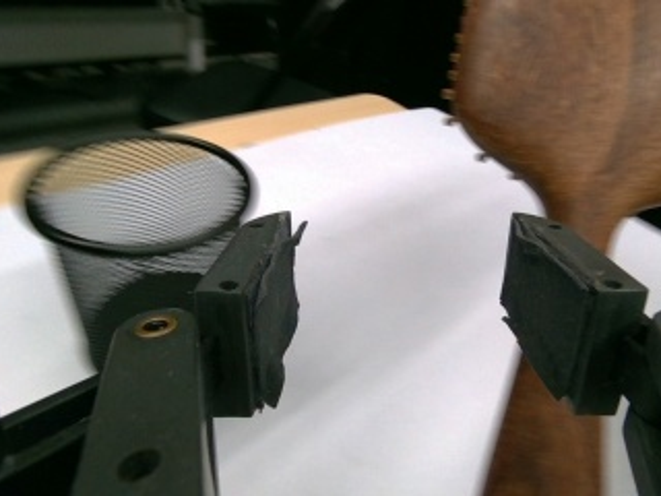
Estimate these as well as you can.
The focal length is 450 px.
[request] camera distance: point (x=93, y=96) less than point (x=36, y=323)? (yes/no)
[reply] no
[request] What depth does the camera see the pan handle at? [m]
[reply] not visible
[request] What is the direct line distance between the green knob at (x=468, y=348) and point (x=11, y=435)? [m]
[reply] no green knob in this image
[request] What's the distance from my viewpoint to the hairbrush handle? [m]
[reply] approx. 0.098m
